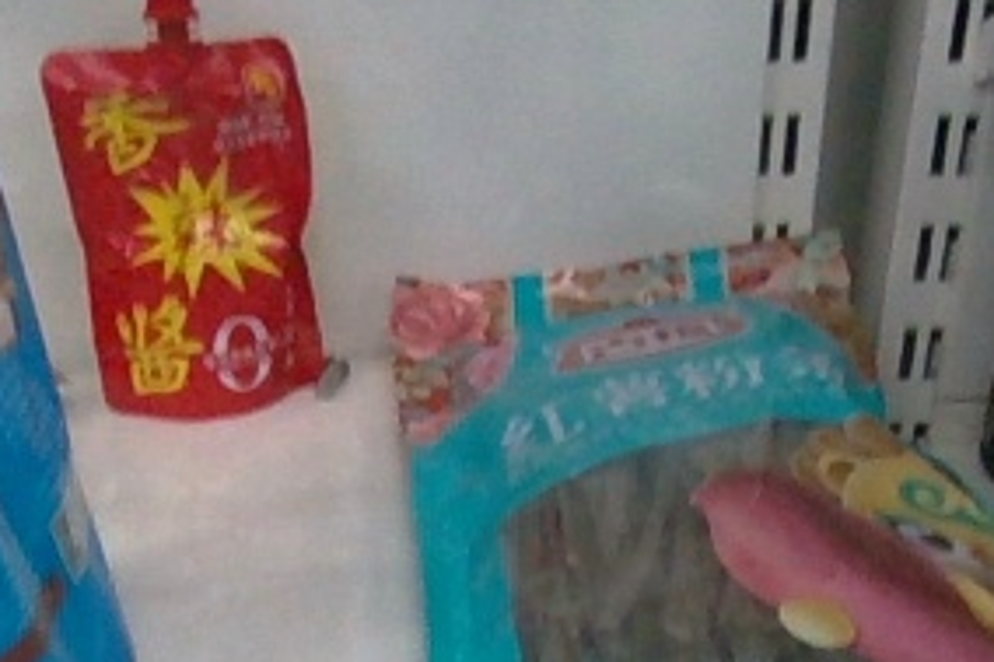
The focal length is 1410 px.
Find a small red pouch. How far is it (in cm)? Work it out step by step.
Location: (180, 131)
Opposite edges: (76, 216), (309, 170)
Size in pixels = sqrt((309 - 76)^2 + (216 - 170)^2) = 237 px
Actual size ≈ 9.5 cm
Distance from the camera = focal length * actual size / size in pixels = 1410 * 9.5 / 237 = 56.5 cm
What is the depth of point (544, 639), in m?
0.399
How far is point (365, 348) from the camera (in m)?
0.639
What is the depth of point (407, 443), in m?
0.537
